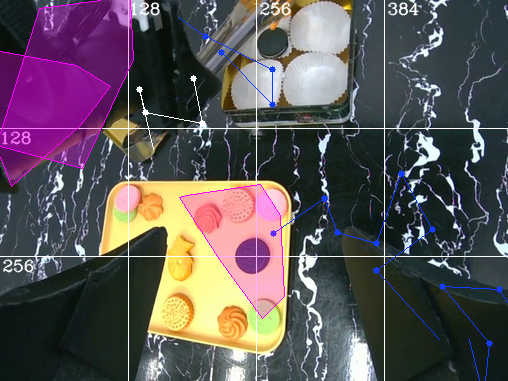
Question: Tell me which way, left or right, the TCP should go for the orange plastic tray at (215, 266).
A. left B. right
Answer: A

